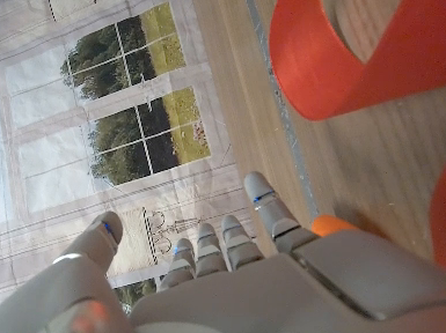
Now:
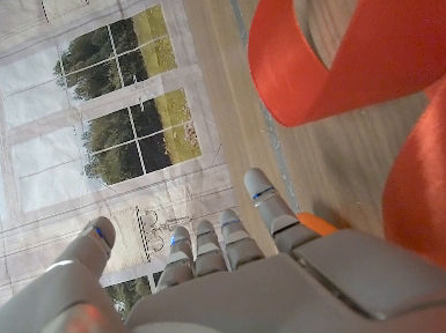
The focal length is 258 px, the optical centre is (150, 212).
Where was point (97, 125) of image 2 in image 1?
[104, 124]
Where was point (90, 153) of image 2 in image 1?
[97, 153]
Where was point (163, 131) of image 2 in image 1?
[171, 130]
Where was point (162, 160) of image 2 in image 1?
[170, 160]
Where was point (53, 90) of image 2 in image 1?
[60, 90]
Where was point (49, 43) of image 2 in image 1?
[56, 42]
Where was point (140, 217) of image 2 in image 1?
[147, 219]
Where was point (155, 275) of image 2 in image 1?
[163, 278]
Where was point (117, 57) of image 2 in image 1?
[124, 55]
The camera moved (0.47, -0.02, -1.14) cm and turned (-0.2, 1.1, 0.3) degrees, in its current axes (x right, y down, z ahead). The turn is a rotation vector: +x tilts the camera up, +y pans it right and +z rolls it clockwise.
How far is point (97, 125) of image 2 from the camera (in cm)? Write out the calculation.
Same point in image 1: (104, 124)
Lens distortion: small, but non-square pixels can throw off triangulation
Estimated depth: about 57.8 cm
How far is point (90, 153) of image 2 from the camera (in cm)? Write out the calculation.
Same point in image 1: (97, 153)
Lens distortion: small, but non-square pixels can throw off triangulation
Estimated depth: about 57.3 cm
